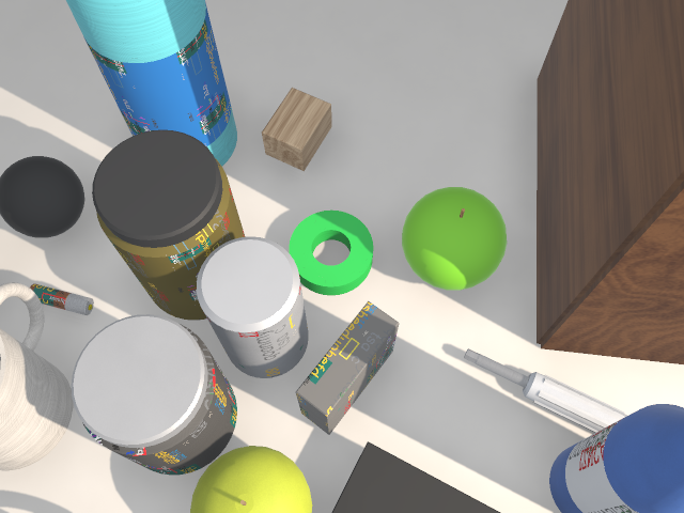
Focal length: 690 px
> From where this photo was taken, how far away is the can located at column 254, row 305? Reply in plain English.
The camera is 0.431 meters from the can located at column 254, row 305.
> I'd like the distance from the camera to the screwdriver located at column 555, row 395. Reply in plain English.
It's about 0.508 meters away.
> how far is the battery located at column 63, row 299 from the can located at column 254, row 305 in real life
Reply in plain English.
Roughly 0.204 meters.
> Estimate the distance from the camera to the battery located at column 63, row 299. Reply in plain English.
0.548 meters.
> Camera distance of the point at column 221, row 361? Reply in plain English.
0.541 meters or so.
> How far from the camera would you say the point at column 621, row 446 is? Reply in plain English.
About 0.376 meters from the camera.
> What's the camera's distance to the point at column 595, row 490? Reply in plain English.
0.416 meters, roughly.
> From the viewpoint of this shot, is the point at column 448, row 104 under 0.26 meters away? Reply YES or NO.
NO.
